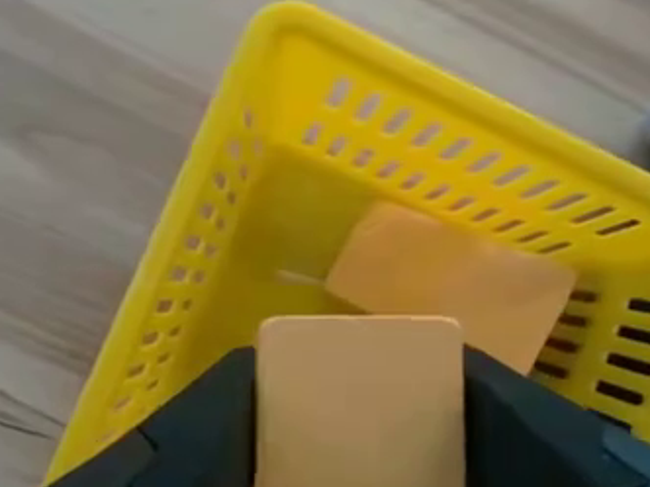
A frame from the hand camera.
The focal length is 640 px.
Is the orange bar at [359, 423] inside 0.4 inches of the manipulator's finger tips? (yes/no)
no
